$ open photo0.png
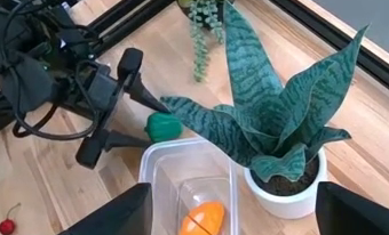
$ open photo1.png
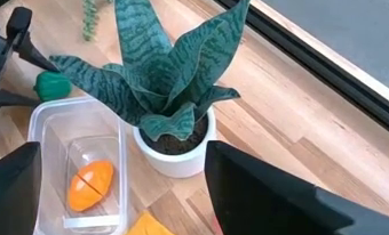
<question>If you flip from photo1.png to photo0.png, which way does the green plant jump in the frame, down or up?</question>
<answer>down</answer>
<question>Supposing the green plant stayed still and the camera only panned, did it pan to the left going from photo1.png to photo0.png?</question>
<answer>yes</answer>
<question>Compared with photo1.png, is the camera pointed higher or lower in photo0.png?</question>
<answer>higher</answer>
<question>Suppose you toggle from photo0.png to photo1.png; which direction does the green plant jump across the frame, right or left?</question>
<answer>left</answer>
